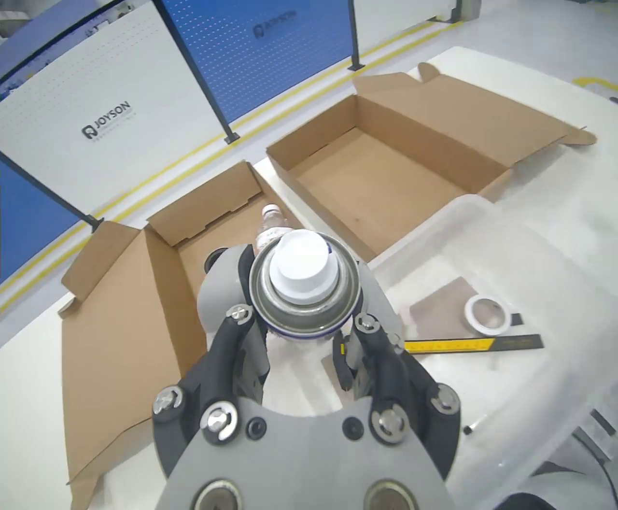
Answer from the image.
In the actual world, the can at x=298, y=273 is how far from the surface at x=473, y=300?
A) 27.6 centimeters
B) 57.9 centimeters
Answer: A)
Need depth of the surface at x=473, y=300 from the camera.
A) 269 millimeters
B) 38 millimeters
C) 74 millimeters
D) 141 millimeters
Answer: A)
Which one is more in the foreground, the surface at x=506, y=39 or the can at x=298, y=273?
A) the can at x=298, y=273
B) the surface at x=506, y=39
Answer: A)
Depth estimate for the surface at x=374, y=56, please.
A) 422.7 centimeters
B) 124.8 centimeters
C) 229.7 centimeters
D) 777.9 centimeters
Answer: C)
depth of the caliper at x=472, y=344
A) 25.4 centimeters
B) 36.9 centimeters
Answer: A)
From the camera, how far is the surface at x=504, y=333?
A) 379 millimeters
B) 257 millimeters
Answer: B)
